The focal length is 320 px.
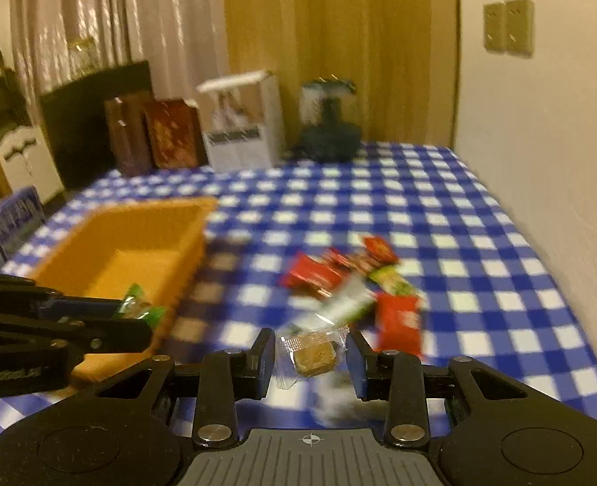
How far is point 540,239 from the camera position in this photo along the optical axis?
345 millimetres

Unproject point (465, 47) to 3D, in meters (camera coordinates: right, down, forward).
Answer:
(0.343, -0.416, 0.537)

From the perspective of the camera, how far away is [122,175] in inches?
27.55

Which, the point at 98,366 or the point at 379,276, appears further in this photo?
the point at 379,276

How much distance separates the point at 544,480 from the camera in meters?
0.033

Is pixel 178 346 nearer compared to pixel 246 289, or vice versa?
pixel 178 346

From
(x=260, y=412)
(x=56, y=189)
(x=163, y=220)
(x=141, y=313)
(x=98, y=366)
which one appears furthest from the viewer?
(x=56, y=189)

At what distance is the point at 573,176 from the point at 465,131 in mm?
384

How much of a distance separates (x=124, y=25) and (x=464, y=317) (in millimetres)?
1886

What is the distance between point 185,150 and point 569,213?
0.700 m

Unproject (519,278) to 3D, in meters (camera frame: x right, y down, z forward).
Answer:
(0.255, 0.038, 0.317)

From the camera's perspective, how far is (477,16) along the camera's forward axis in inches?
17.43

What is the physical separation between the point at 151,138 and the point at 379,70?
1.707ft

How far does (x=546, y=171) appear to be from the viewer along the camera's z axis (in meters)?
0.325

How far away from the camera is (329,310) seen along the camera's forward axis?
28.4 centimetres

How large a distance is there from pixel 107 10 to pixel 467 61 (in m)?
1.743

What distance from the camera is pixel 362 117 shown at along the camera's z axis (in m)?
0.693

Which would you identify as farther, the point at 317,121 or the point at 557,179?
the point at 317,121

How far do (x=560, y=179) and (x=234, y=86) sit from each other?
54.0 cm

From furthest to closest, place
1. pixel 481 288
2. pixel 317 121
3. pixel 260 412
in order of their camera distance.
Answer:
1. pixel 317 121
2. pixel 481 288
3. pixel 260 412

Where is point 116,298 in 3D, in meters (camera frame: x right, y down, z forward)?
(-0.224, 0.065, 0.356)

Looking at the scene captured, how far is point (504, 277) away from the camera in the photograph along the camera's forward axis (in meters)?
0.323

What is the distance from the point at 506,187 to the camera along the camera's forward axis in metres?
0.444
